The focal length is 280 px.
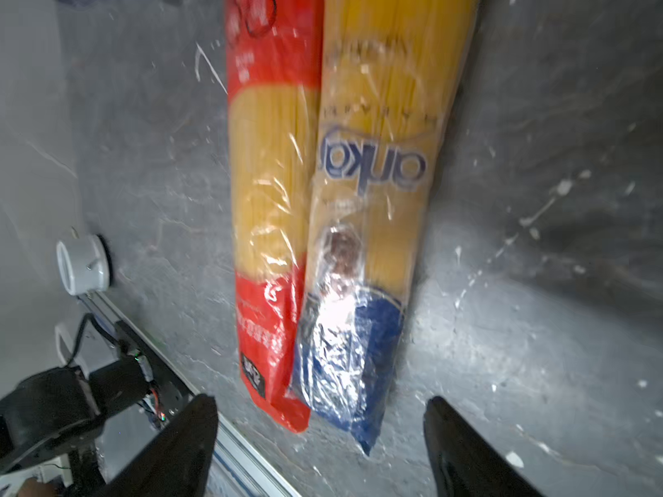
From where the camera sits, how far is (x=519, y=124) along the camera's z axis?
124 millimetres

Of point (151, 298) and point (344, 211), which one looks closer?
point (344, 211)

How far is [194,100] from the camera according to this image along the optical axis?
24.1 cm

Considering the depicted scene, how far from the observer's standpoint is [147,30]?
26.1 cm

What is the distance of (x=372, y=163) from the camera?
0.130m

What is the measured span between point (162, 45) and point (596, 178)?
331 millimetres

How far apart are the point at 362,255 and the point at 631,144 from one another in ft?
0.354

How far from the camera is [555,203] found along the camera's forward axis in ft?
0.400

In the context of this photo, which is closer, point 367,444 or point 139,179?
point 367,444

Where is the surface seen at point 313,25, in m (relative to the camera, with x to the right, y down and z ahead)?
(-0.009, -0.105, 0.140)

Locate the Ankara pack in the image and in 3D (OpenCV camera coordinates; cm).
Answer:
[370, 223], at (1.8, -1.1, 13.6)

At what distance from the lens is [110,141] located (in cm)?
34.9

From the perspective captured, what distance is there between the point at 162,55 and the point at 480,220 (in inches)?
11.97

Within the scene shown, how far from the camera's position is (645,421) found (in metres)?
0.119

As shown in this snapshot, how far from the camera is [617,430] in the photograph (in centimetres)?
12.4

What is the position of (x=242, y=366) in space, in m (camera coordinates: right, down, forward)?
(-0.075, 0.092, 0.229)

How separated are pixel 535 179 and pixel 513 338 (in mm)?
71

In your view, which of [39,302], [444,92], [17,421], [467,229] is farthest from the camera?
[39,302]
